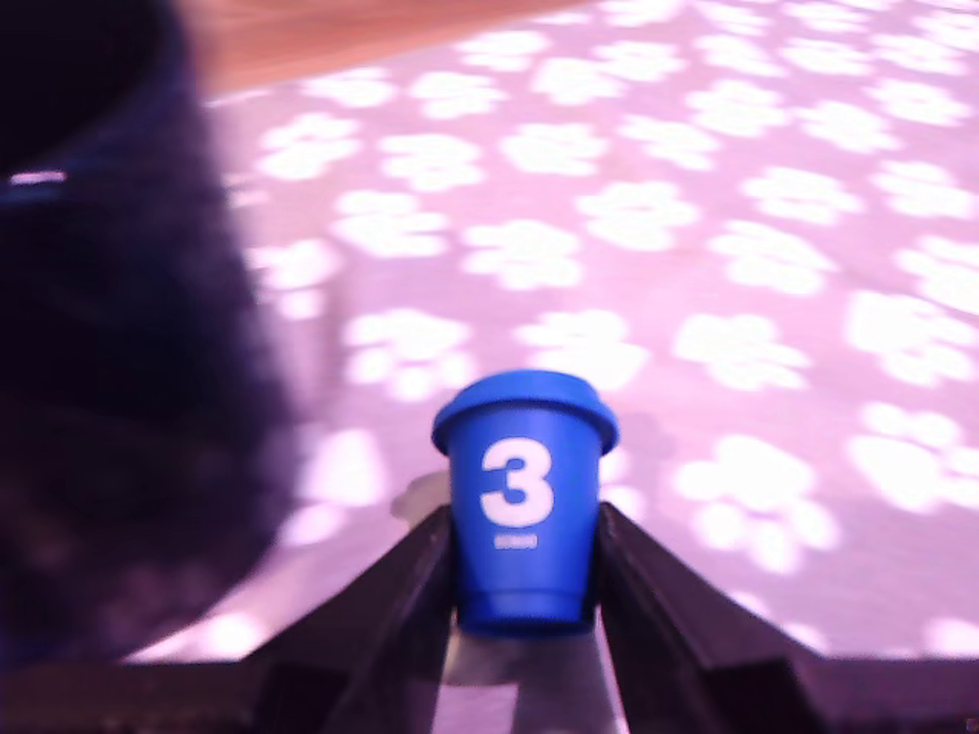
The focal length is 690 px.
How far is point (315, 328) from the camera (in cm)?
18.4
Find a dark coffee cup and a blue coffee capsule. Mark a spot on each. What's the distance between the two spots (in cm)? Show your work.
Dark coffee cup: pixel (106, 305), depth ≈ 8.1 cm
Blue coffee capsule: pixel (523, 522), depth ≈ 11.2 cm
Difference in the image plane ≈ 5.9 cm
Depth difference = 11.2 - 8.1 = 3.1 cm
Total distance = √(difference in the image plane² + depth difference²) = √(5.9² + 3.1²) = 6.7 cm
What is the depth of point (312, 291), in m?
0.193
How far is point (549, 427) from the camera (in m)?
0.119
